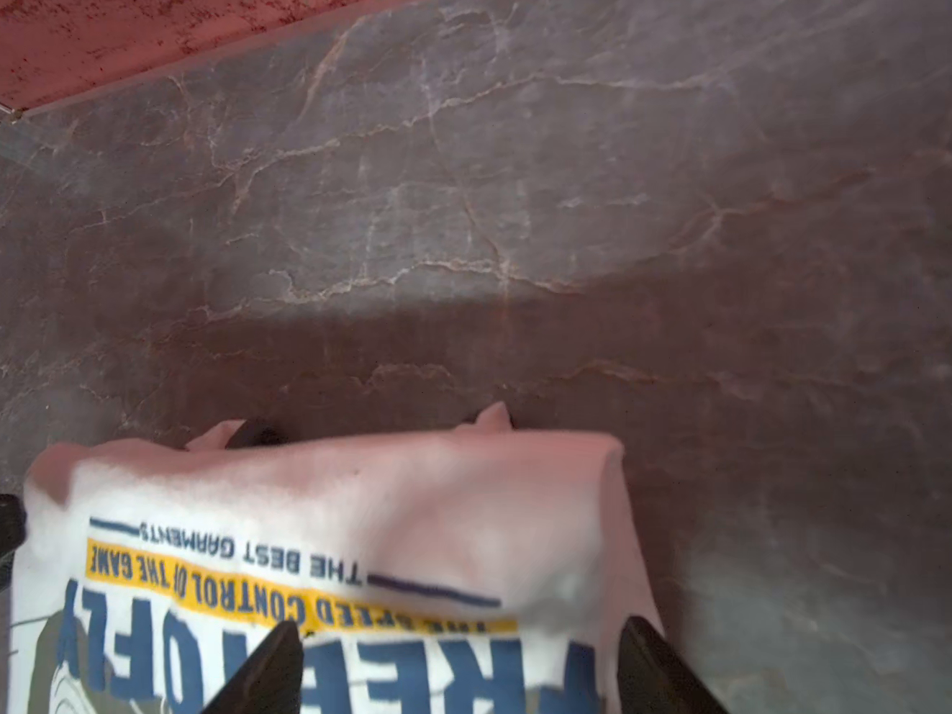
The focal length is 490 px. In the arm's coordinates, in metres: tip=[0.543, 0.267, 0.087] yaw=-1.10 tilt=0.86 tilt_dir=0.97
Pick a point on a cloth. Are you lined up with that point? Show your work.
Cloth: at (363, 553)
Going straight down, the gripper lands at: (467, 640)
Offset right in the image ~ -0.023 m
Offset up in the image ~ 0.015 m
Image right, in the arm's axes = (cos(yaw), sin(yaw)) = (cos(-1.10), sin(-1.10)) = (0.454, -0.891)
Image up, in the arm's axes = (-sin(yaw), cos(yaw)) = (0.891, 0.454)
Move = offset right * image right + offset up * image up = -0.023 * (0.454, -0.891) + 0.015 * (0.891, 0.454) = (0.003, 0.027) m
Goal = tip + move = (0.543, 0.267) + (0.003, 0.027) = (0.546, 0.294) m
Length of the move = sqrt(0.003**2 + 0.027**2) = 0.027 m
Lined up (within 0.02 m)? 0.027 >= 0.02, so no
